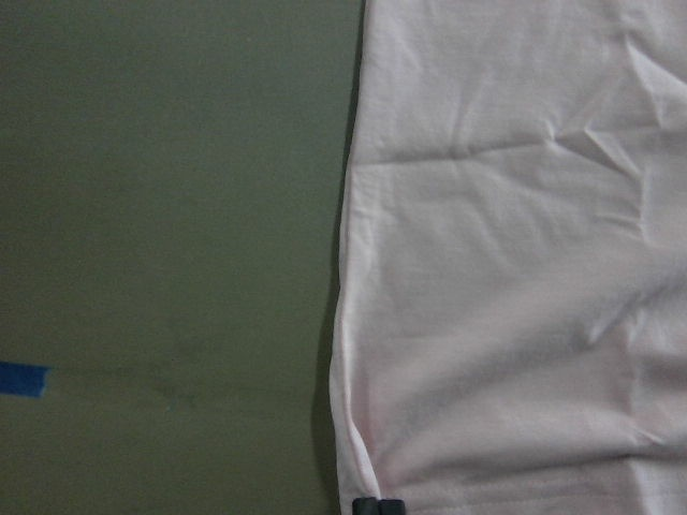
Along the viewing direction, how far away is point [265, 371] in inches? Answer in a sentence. The depth at point [265, 371] is 6.5 in.
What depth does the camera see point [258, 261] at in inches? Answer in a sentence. Seen from the camera, point [258, 261] lies at a depth of 6.6 in.
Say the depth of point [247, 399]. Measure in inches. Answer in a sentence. The distance between the lens and point [247, 399] is 6.5 in.
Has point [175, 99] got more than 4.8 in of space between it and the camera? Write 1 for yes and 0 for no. 1
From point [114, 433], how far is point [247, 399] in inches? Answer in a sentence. In the real scene, point [114, 433] and point [247, 399] are separated by 1.7 in, point to point.
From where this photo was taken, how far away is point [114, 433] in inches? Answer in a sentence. The camera is separated from point [114, 433] by 6.4 in.
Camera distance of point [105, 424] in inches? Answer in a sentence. The distance from the camera to point [105, 424] is 6.4 in.
